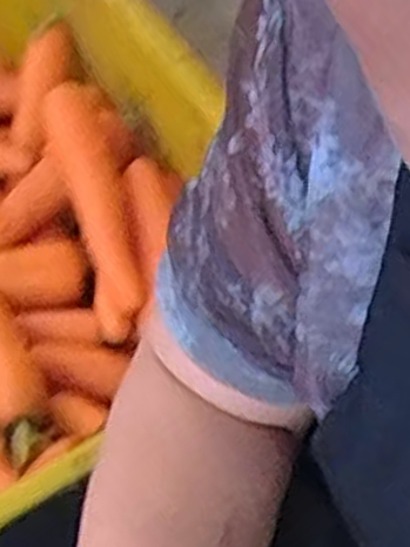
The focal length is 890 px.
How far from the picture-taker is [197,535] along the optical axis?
1.199 feet

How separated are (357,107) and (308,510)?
256 mm

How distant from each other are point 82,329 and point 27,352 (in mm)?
52

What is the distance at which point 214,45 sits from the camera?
1216mm

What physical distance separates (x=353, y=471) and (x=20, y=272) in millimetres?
470

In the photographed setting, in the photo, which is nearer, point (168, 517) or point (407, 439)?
point (407, 439)

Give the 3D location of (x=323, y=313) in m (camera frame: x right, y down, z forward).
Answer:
(0.041, 0.015, 0.316)

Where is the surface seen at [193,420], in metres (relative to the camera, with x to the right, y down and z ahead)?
(-0.005, 0.066, 0.395)

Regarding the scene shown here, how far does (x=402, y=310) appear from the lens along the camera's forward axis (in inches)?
11.27

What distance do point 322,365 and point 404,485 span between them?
0.053 m

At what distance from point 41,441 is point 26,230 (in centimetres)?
21.4

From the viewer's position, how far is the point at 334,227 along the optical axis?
0.290 metres

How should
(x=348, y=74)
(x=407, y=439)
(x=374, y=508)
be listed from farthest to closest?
(x=374, y=508) > (x=407, y=439) > (x=348, y=74)

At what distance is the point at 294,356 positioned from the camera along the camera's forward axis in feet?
1.115

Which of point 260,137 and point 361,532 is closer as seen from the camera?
point 260,137

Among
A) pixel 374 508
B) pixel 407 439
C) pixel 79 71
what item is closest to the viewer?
pixel 407 439

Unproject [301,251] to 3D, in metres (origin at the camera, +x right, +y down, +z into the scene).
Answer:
(0.032, -0.007, 0.306)

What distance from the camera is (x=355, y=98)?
26.9cm

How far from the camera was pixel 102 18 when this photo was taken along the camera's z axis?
959 millimetres

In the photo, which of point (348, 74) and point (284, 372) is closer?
point (348, 74)

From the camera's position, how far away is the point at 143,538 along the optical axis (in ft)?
1.202

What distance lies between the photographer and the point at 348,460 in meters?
0.343

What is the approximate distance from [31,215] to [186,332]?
0.433 meters
